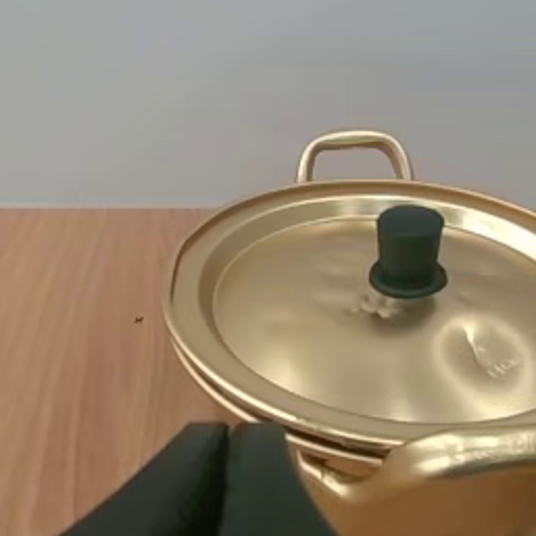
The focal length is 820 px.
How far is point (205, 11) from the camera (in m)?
0.428
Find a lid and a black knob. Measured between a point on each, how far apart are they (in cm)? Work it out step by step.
Lid: pixel (370, 311), depth ≈ 27.0 cm
Black knob: pixel (405, 274), depth ≈ 27.8 cm
Offset in the image plane ≈ 1.8 cm
Depth offset = 27.8 - 27.0 = 0.8 cm
Straight-line distance = √(offset in the image plane² + depth offset²) = √(1.8² + 0.8²) = 2.0 cm
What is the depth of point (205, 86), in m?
0.449
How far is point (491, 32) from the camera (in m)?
0.445
